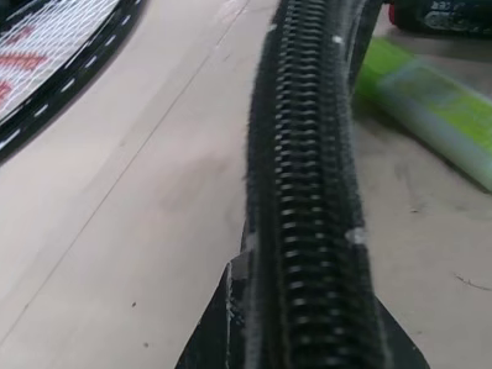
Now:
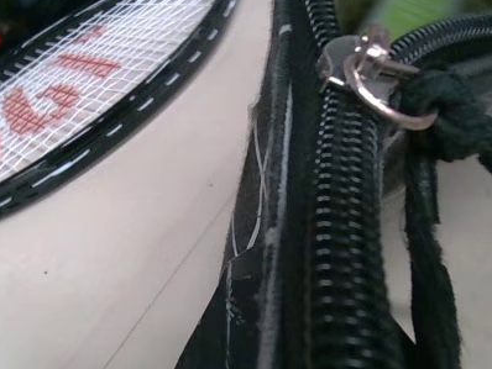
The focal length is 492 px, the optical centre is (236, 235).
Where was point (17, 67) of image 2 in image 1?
out of view
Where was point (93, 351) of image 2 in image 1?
[26, 284]
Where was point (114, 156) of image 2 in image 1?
[44, 134]
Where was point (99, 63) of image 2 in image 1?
[28, 58]
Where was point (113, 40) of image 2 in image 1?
[41, 36]
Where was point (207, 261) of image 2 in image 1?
[119, 200]
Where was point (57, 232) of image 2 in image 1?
out of view
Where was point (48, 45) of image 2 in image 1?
out of view
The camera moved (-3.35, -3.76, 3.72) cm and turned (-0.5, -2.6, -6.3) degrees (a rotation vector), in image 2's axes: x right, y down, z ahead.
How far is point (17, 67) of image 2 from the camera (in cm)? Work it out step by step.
In image 1: out of view, so can't triangulate
Depth by eye ≈ 46.1 cm
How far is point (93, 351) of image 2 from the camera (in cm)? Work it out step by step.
In image 1: (26, 284)
Lens distortion: small
Corrected for the turn = (26, 284) rotated by (0.5, 2.6, 6.3) degrees = (48, 257)
Shift in y = 257 - 351 = -94 px
Pixels from centre = 257 - 235 = 22 px
Depth = (focal length × move down - pixels from centre × move ahead) / shift = (492 × (-3.76) - 22 × 3.72) / (-94) = (-1849.92 - 81.84) / (-94) = -1931.76 / (-94) = 20.6 cm
